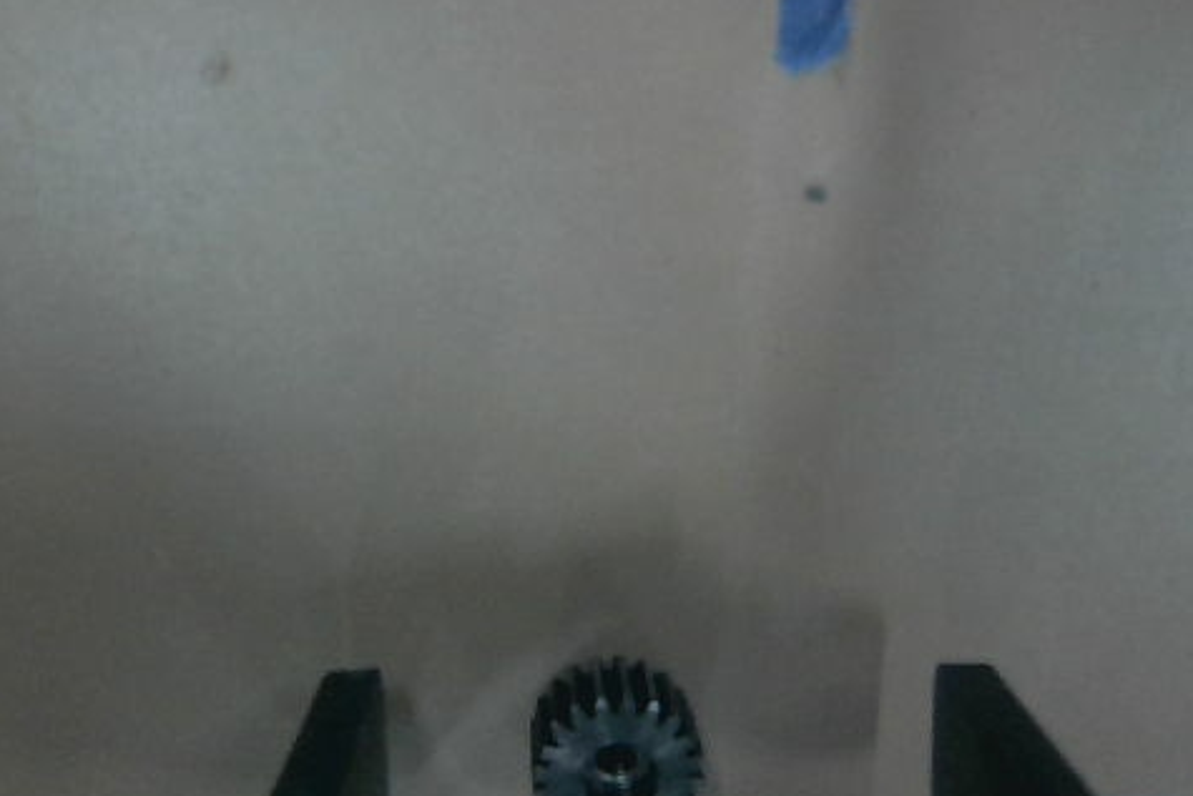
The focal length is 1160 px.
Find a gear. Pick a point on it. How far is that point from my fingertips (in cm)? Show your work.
Where the fingertips would meet: pixel (654, 713), depth ≈ 16.0 cm
Gear: pixel (616, 749), depth ≈ 14.9 cm
Forward = object depth - fingertip depth = 14.9 - 16.0 = -1.1 cm
Right of the fingertips ≈ -0.6 cm
Down from the fingertips ≈ 0.1 cm
Distance = sqrt(forward^2 + right^2 + down^2) = sqrt((-1.1)^2 + (-0.6)^2 + 0.1^2) = 1.3 cm
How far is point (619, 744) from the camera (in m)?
0.15
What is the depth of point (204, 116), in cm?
13.8
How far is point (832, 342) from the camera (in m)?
0.15
